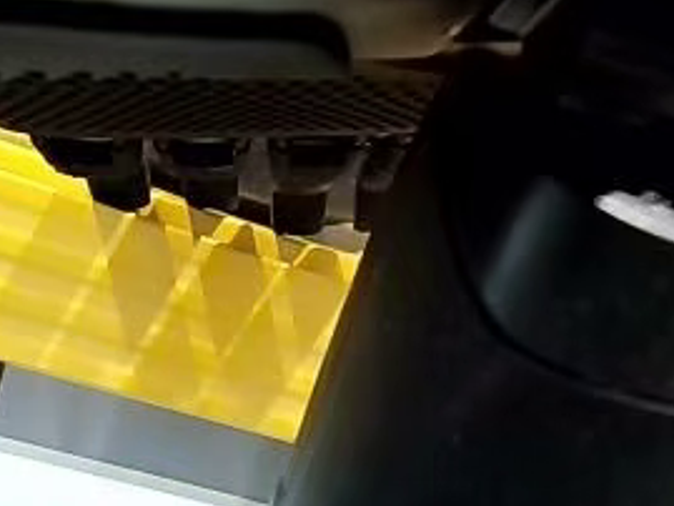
Prompt: Is the point at [236, 51] nearer than 0.05 m to the camera or not?
Response: no

Prompt: What's the z-distance of the point at [374, 111] from the camera in metres? Tell me briefly.
Response: 0.076 m.

Prompt: In terms of depth, which comes first from the camera: the point at [33, 131] or the point at [71, 28]? Tell me briefly.
Response: The point at [71, 28] is closer to the camera.

